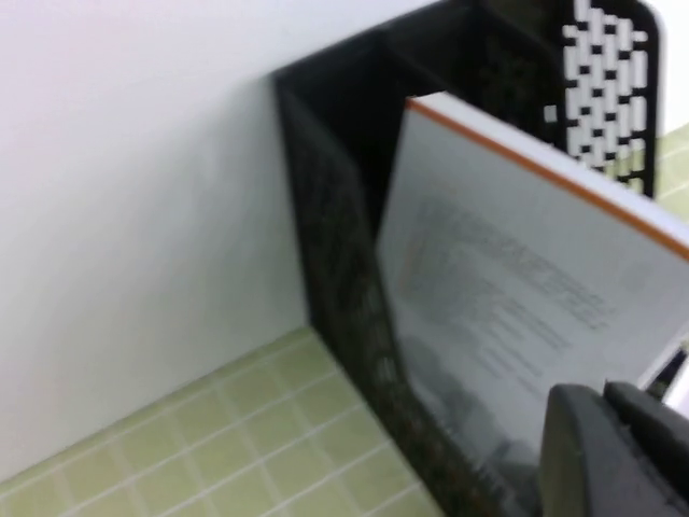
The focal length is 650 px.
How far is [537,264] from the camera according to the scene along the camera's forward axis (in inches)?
15.36

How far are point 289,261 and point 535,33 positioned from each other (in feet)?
0.866

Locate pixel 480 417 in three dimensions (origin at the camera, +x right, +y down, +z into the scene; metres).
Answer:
(0.098, 0.111, 0.477)

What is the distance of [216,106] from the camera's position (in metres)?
0.414

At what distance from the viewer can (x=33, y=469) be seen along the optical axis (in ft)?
1.834

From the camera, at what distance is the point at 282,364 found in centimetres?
61.1

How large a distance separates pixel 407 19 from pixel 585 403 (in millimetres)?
386

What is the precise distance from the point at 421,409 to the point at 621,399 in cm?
36.5

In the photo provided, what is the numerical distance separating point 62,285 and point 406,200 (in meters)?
0.240

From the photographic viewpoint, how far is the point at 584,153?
534mm

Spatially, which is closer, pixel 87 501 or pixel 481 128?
pixel 481 128

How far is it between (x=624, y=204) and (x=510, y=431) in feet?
0.620

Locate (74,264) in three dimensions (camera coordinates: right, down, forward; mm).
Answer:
(-182, 0, 441)

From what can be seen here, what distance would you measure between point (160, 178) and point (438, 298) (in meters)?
0.207

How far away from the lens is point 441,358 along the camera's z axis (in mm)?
491

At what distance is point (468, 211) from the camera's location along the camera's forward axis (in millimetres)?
409

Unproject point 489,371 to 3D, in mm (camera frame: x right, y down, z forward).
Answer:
(99, 74, 455)

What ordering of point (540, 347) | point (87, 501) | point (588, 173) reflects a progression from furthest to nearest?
1. point (87, 501)
2. point (540, 347)
3. point (588, 173)

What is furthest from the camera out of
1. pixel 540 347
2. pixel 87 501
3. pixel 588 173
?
pixel 87 501

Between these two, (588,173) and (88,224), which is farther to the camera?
(88,224)

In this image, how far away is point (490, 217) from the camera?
39.9 centimetres

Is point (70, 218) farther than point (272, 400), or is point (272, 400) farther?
point (272, 400)

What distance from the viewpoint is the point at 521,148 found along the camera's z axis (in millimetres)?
367
